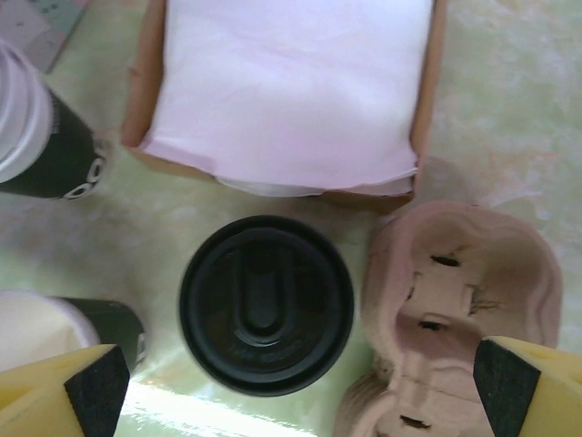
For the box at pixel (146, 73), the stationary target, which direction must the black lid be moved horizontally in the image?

left

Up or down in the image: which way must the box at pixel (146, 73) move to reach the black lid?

down

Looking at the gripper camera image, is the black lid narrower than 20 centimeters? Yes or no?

yes

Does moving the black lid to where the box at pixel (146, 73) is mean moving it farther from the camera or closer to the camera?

farther

